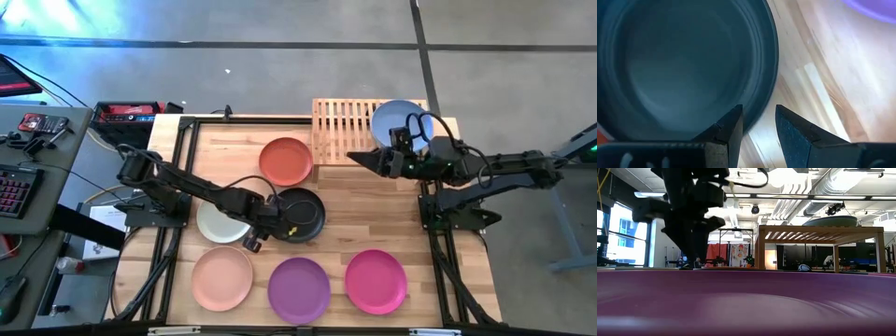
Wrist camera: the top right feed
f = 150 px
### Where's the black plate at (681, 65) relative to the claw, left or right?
Left

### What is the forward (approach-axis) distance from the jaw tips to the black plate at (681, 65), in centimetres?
6.0 centimetres

